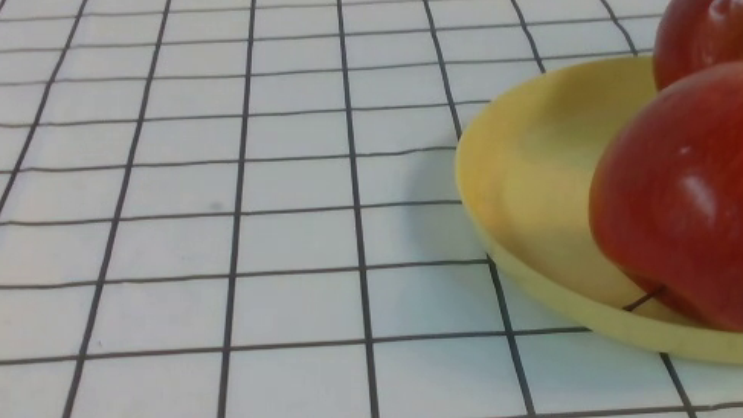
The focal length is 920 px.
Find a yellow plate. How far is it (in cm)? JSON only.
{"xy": [530, 153], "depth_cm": 37.5}
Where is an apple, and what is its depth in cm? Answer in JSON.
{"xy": [726, 192], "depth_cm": 24.7}
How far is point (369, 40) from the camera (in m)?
0.462
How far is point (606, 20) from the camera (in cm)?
47.0
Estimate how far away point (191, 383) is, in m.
0.291
